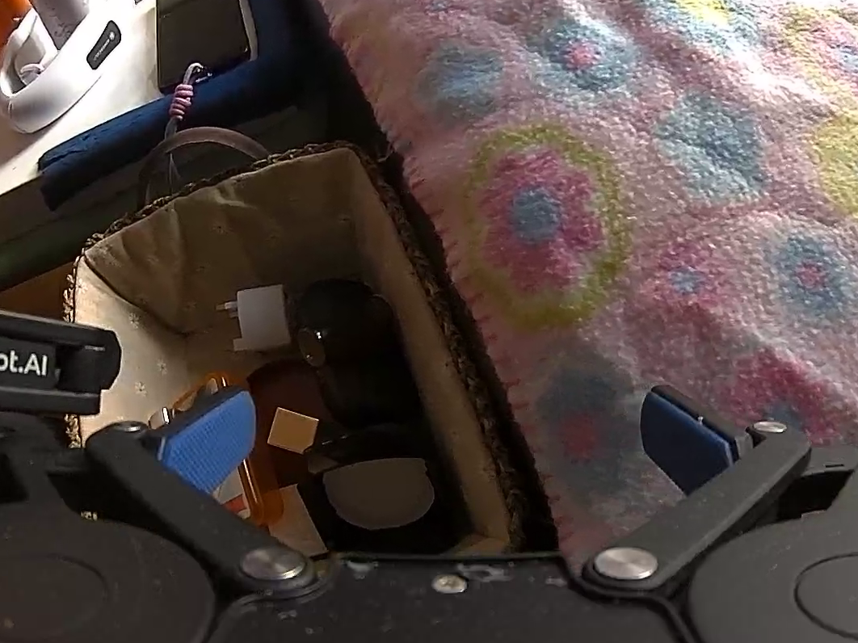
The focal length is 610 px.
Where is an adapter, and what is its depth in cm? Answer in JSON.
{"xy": [261, 317], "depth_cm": 31.9}
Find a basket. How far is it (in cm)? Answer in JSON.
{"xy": [212, 212], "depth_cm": 30.8}
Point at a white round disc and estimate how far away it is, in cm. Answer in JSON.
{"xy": [378, 490], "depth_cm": 27.6}
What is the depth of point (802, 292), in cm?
17.2
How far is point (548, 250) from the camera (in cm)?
20.7
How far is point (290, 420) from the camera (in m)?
0.28
